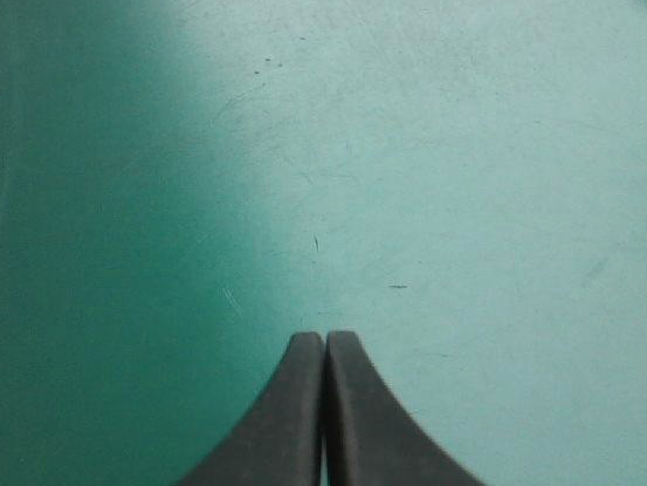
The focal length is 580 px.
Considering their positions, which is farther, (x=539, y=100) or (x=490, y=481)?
(x=539, y=100)

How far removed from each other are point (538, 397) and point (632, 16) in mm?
259

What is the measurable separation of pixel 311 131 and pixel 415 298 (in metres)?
0.12

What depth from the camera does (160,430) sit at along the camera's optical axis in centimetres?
27.5

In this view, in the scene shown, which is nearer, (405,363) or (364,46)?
(405,363)

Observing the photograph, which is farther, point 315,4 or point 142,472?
point 315,4

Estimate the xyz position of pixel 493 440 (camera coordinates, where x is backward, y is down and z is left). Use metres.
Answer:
(-0.259, 0.087, -0.074)

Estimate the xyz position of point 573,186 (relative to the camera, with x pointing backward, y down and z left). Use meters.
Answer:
(-0.316, -0.031, -0.136)

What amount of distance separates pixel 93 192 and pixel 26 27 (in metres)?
0.17

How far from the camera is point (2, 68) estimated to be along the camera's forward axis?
0.40 m

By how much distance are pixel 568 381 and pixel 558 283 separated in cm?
4.8

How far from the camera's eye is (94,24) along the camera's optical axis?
0.42 meters

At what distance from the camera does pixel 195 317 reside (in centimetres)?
30.0

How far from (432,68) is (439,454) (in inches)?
12.86

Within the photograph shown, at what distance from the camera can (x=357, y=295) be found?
0.975 ft

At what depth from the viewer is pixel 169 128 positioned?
14.31 inches

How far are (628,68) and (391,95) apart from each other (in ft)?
0.47

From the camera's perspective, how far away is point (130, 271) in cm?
31.8

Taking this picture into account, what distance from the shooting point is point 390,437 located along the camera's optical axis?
8.0cm

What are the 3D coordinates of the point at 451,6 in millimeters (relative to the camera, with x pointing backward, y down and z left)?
(-391, -161, -87)

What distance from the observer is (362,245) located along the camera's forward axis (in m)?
0.31
